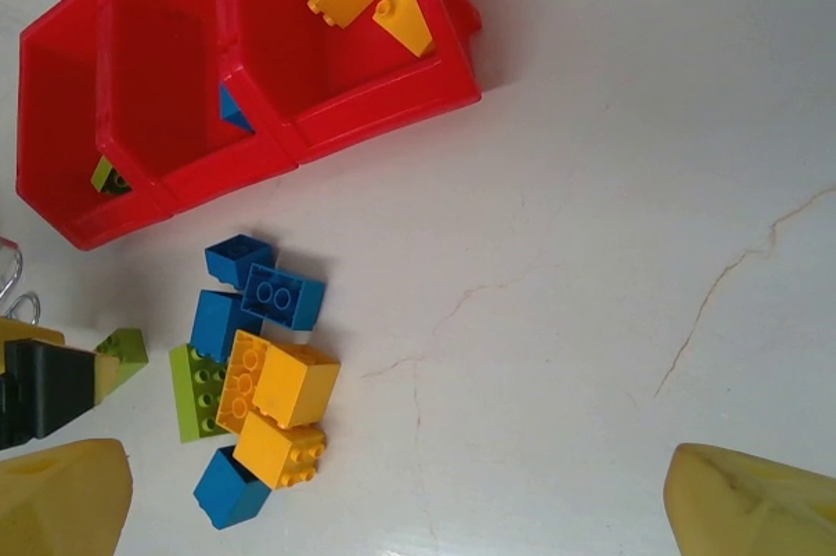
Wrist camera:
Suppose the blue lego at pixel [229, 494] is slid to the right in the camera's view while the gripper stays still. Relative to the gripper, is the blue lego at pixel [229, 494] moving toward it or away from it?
toward it
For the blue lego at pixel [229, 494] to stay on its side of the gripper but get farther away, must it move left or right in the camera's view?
left
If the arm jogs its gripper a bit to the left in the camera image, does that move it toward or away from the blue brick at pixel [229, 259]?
toward
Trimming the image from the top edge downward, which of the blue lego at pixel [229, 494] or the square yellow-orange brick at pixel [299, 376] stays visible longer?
the blue lego
